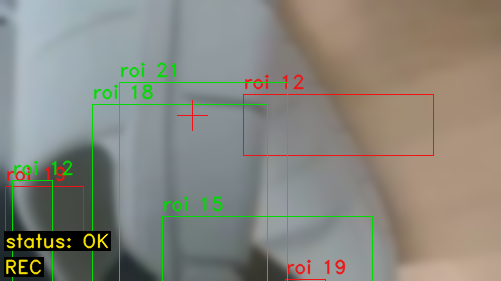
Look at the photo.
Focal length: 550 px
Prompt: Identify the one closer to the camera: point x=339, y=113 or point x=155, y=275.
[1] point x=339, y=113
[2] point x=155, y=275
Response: [2]

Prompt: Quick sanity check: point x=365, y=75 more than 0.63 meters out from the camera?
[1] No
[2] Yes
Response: [1]

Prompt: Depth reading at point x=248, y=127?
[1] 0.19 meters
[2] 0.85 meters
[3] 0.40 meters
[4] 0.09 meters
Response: [4]

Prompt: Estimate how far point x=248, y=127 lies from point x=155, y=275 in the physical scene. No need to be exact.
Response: 0.03 meters.

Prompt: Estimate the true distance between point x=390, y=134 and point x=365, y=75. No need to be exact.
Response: 0.03 meters.

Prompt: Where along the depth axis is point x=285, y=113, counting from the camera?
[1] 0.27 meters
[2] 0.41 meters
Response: [1]

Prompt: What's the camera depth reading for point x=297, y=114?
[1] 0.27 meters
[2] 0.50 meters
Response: [1]

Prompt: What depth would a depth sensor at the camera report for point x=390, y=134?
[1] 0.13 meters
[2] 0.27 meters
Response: [2]

